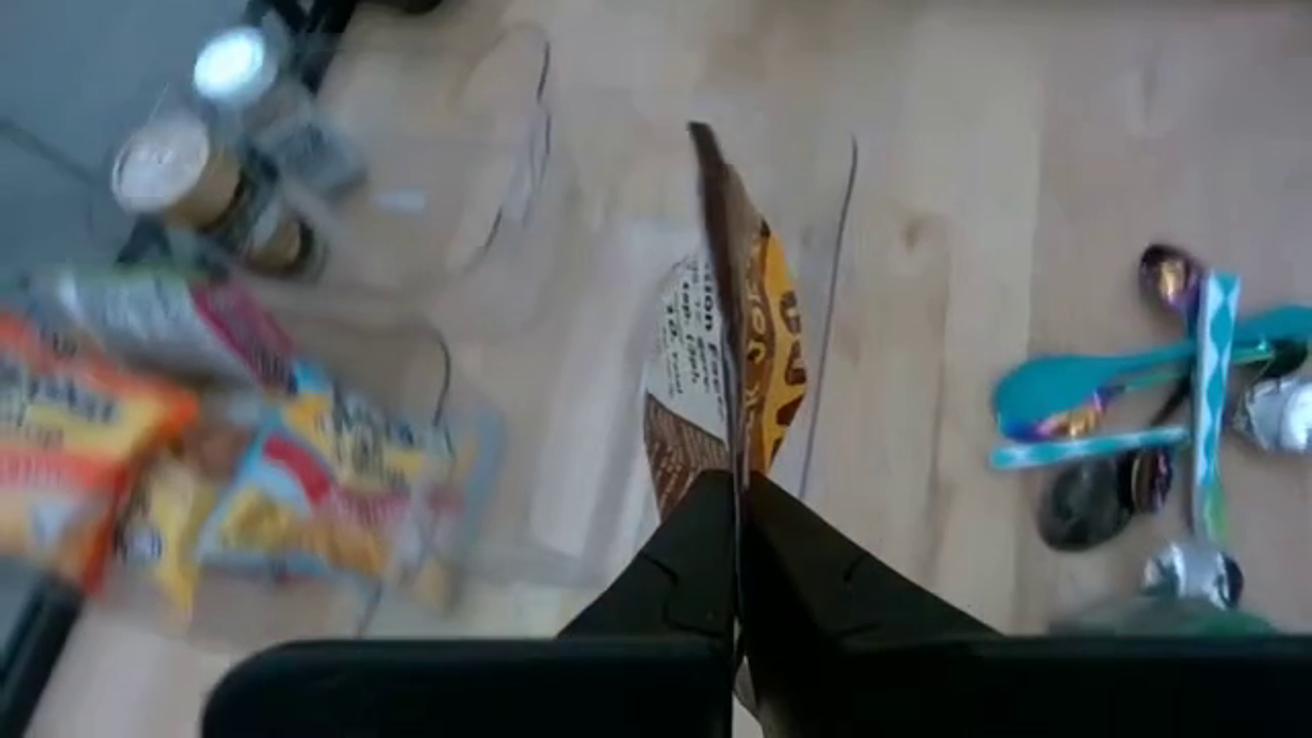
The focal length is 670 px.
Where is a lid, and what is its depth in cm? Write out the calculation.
Location: (234, 74)
Opposite edges: (195, 88), (272, 50)
Size in pixels = √((272 − 195)² + (88 − 50)²) = 86 px
Physical size ≈ 5.1 cm
Depth = focal length × physical size ÷ size in pixels = 670 × 5.1 ÷ 86 = 39.7 cm
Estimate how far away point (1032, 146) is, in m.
0.427
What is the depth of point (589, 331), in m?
0.425
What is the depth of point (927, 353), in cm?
39.2
